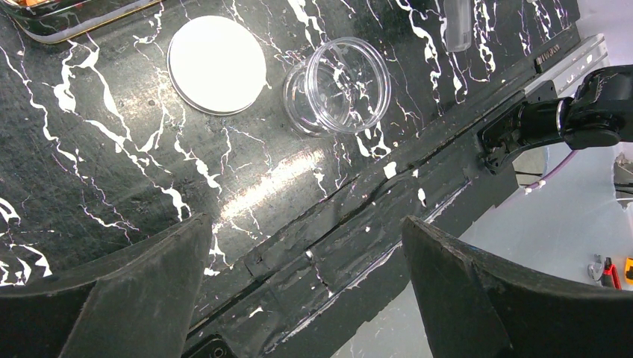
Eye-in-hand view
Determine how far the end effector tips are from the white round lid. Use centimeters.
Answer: 19.3 centimeters
